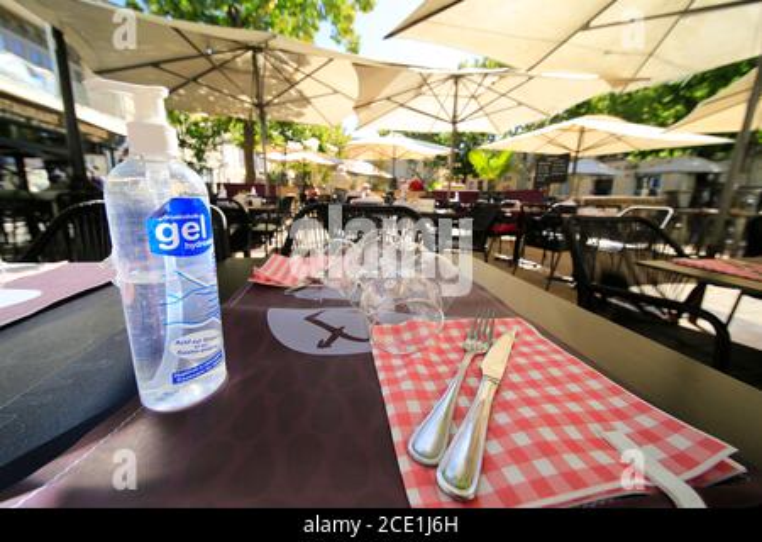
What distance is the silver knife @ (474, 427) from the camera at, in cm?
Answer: 27.5 centimeters
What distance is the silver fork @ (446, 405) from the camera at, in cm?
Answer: 29.9 centimeters
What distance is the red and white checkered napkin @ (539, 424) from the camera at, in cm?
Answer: 29.1 centimeters
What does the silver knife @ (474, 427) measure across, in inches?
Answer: 0.6 inches
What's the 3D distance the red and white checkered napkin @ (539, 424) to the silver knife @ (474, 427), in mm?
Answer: 55 millimeters
